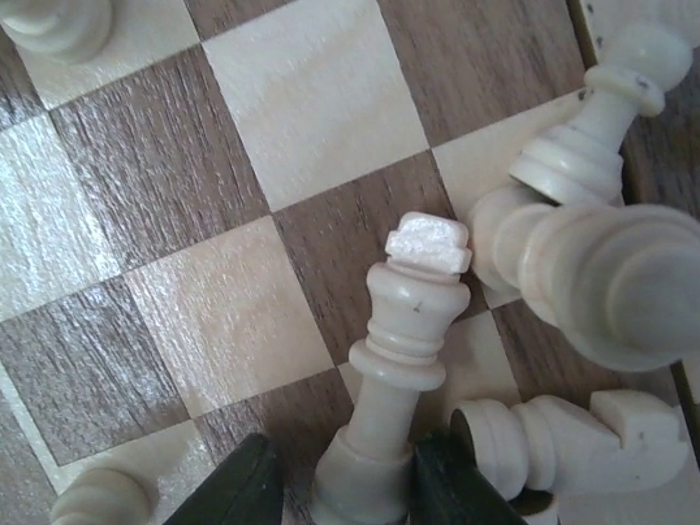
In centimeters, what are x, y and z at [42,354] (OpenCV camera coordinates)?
(-5.9, 1.7, 9.4)

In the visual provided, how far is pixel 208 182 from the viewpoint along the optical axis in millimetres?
89

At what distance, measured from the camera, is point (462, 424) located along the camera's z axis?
8.6cm

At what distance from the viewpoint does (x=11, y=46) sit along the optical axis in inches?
3.36

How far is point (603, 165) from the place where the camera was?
2.92 inches

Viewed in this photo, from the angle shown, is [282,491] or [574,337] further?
[282,491]

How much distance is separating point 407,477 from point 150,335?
0.053 metres

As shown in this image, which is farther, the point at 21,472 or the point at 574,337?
the point at 21,472

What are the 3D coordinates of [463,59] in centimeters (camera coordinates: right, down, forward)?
(1.9, -3.4, 8.5)

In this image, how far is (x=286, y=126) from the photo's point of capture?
8.7cm

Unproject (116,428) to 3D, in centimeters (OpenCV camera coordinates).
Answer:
(-4.6, 3.2, 9.7)

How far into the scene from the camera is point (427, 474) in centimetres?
7.5

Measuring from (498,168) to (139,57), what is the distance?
0.209ft

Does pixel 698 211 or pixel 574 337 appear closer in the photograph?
pixel 574 337

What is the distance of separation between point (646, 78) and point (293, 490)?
0.092 meters

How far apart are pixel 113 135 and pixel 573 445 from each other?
0.305 ft

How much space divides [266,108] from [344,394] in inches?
2.10

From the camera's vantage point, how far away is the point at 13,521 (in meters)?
0.100

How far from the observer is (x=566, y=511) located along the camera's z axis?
3.90 inches

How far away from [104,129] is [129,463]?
0.064m

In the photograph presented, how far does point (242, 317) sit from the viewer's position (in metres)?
0.093
